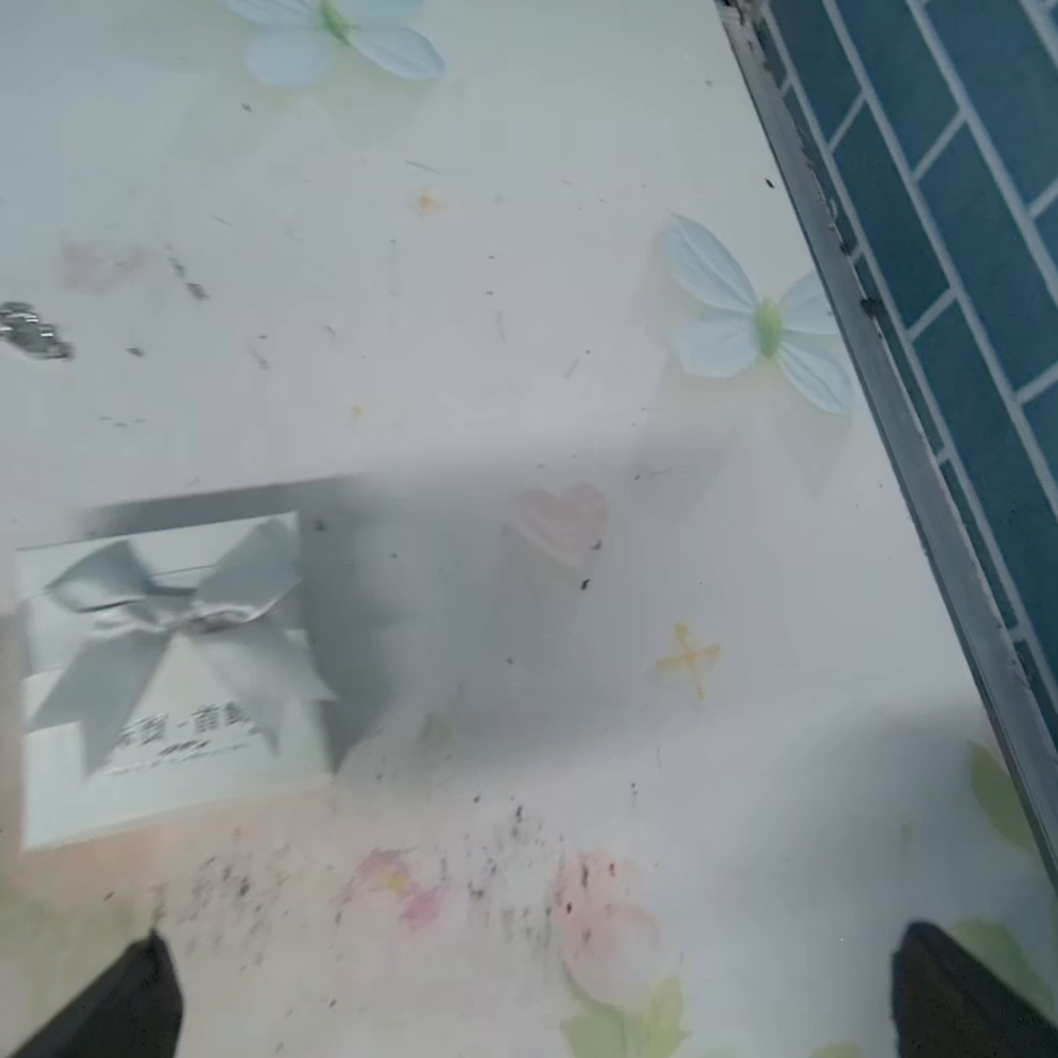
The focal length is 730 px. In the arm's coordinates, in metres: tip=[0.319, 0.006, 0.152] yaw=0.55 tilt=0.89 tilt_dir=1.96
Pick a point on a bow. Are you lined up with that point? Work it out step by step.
Bow: pixel (139, 610)
Going straight down, the gripper lands at: (432, 917)
Error right in the image: about -0.089 m
Error up in the image: about 0.073 m
Image right, in the arm's axes = (cos(yaw), sin(yaw)) = (cos(0.55), sin(0.55)) = (0.853, 0.523)
Image up, in the arm's axes = (-sin(yaw), cos(yaw)) = (-0.523, 0.853)
Move = error right * image right + error up * image up = -0.089 * (0.853, 0.523) + 0.073 * (-0.523, 0.853) = (-0.114, 0.016) m
Target = tip + move = (0.319, 0.006) + (-0.114, 0.016) = (0.205, 0.022) m
Length of the move = sqrt((-0.114)^2 + 0.016^2) = 0.115 m
Lined up (within 0.02 m)? 0.115 >= 0.02, so no
